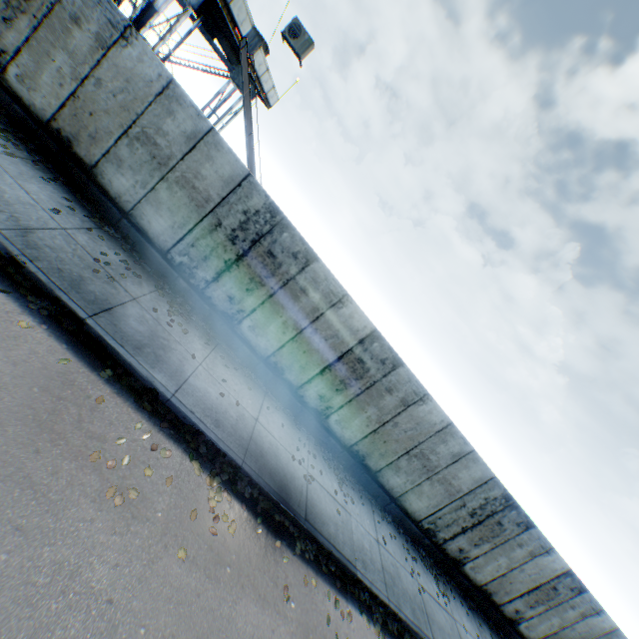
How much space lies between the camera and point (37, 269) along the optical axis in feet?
16.9

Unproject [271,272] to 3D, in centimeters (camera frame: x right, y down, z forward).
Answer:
(-122, -120, 805)

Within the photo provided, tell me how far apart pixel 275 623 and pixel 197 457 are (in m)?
2.73

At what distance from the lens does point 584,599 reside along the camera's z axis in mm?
11227

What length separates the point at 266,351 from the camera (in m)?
8.66

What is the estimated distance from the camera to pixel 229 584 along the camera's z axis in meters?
4.61

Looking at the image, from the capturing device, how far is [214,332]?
841cm

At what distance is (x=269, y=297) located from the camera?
823 cm

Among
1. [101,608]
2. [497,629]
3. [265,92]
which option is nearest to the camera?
[101,608]

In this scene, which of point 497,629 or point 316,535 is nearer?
point 316,535

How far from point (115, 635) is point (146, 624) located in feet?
1.13

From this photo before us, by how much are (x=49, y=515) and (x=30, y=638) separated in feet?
3.33

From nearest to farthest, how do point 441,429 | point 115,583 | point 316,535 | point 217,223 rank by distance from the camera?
point 115,583 < point 316,535 < point 217,223 < point 441,429

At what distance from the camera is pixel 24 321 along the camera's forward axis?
15.2 feet

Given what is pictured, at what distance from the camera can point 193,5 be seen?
11.4 metres

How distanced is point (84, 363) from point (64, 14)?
7335 millimetres

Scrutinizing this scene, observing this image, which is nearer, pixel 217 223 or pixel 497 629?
pixel 217 223

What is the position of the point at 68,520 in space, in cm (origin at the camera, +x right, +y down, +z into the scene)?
(-280, 224, 356)

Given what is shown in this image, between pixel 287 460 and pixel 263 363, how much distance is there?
2555mm

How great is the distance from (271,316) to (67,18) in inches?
295

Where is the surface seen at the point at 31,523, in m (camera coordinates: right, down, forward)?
(-2.97, 2.10, 3.29)

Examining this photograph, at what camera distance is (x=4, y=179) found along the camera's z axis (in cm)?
586

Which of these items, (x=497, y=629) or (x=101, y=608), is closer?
(x=101, y=608)
